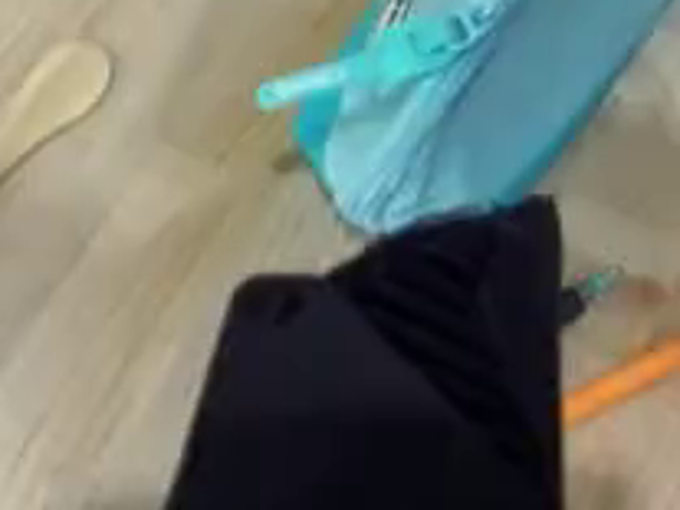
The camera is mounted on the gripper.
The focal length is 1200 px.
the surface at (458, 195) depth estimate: 38 centimetres
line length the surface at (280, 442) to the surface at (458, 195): 26 centimetres
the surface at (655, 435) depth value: 39 centimetres
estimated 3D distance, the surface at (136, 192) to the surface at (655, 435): 19 centimetres
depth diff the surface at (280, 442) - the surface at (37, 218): -30 centimetres
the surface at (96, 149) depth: 43 centimetres
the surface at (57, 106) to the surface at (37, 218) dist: 4 centimetres
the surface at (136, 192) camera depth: 43 centimetres
